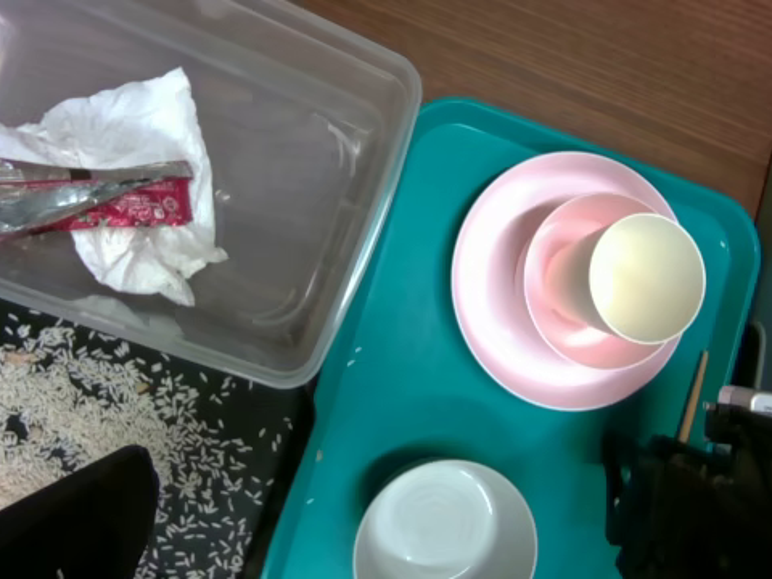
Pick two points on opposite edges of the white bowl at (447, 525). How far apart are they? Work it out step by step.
Real size ≈ 11.6 cm
Edge pixels: (364, 519), (533, 519)
Size in the image = 533 − 364 = 169 px
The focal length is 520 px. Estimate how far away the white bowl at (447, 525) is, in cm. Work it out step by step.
Distance = focal length × real size / size in the image = 520 × 11.6 / 169 = 35.7 cm
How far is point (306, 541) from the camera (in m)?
0.361
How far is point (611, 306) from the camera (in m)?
0.300
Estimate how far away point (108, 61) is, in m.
0.345
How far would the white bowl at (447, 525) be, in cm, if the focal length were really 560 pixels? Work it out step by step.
Distance = focal length × real size / size in the image = 560 × 11.6 / 169 = 38.4 cm
